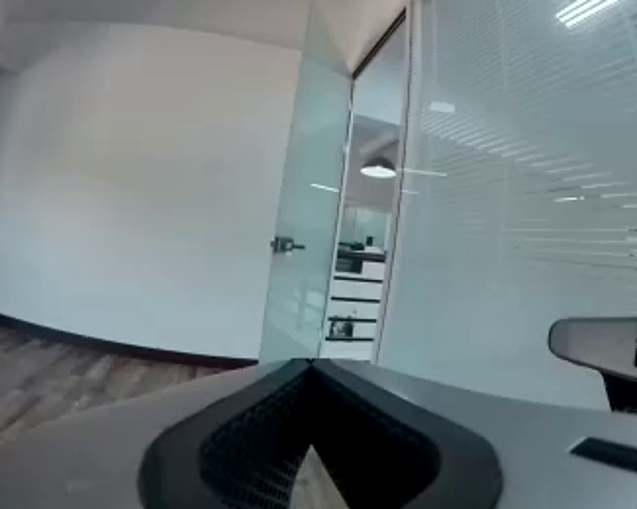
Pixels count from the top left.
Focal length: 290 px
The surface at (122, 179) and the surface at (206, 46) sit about 1.16 meters from each other.
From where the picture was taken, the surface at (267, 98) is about 1.93 meters away.
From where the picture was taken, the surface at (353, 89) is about 2.02 meters away.
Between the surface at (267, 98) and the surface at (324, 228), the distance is 1.05 meters.
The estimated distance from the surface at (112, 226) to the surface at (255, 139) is 1.18 meters.
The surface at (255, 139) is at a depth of 1.95 meters.
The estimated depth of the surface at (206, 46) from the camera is 1.76 meters.
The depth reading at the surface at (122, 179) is 1.75 meters.
